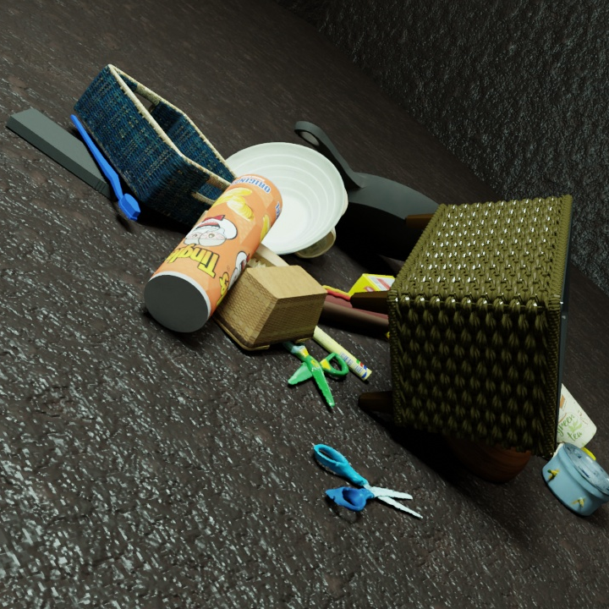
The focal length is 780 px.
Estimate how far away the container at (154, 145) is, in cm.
90.4
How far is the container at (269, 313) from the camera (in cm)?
79.7
